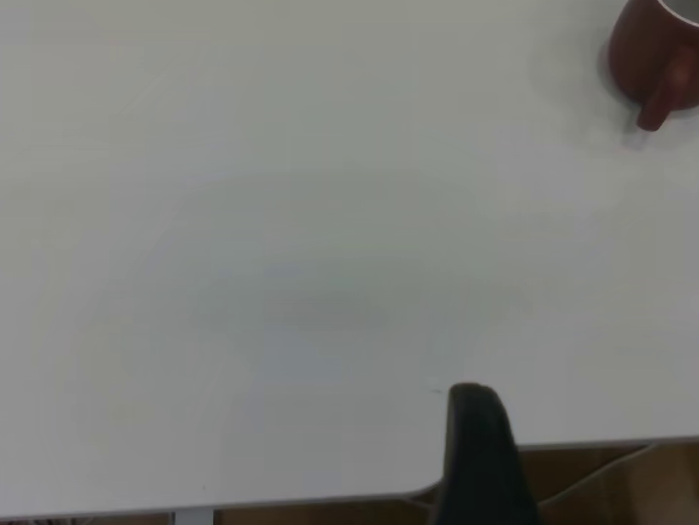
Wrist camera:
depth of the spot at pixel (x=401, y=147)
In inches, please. 22 in
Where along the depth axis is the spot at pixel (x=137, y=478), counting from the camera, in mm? 453 mm
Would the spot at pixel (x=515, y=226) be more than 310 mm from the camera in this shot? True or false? true
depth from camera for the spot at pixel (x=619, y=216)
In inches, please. 21 in
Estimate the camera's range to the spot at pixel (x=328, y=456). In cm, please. 46 cm
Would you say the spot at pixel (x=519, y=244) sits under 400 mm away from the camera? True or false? false
